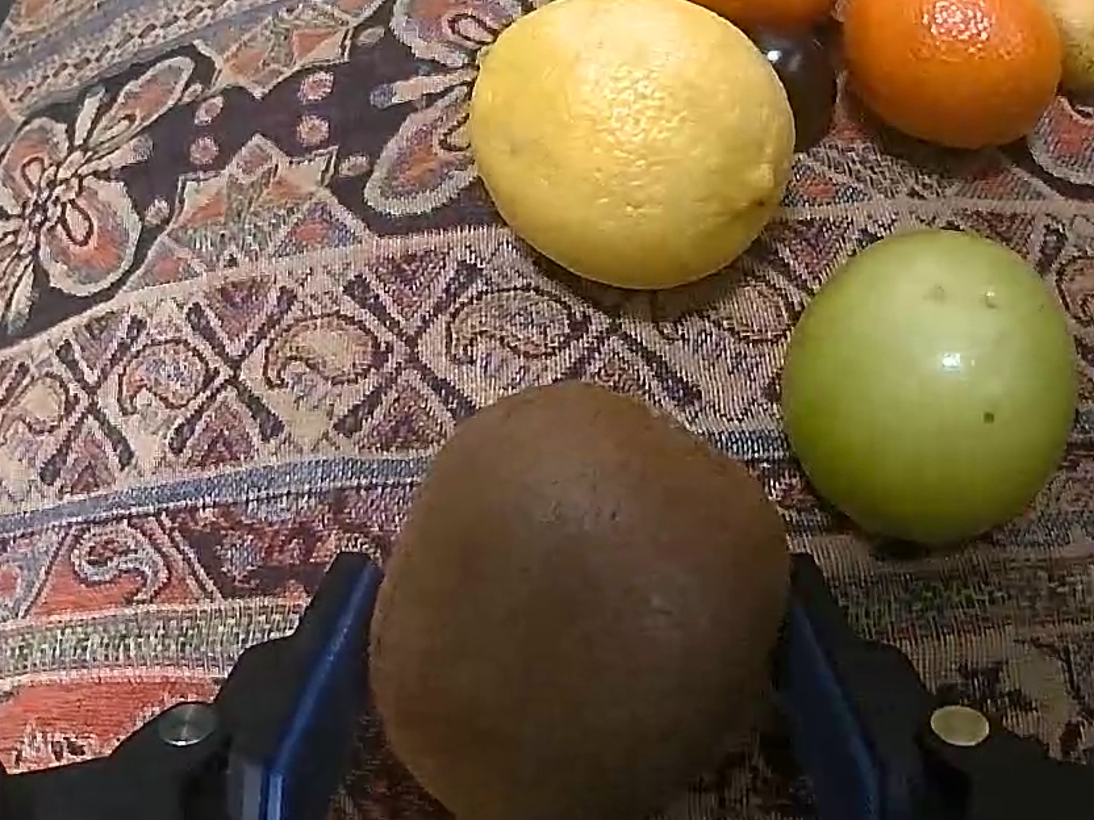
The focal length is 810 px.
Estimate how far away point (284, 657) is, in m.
0.090
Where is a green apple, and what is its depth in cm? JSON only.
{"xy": [927, 364], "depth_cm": 10.3}
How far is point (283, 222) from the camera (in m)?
0.181
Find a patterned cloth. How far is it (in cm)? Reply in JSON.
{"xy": [220, 275], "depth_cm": 17.8}
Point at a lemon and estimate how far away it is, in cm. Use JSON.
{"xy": [629, 121], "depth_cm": 12.2}
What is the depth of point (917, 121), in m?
0.147
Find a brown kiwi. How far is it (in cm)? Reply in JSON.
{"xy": [584, 584], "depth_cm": 9.0}
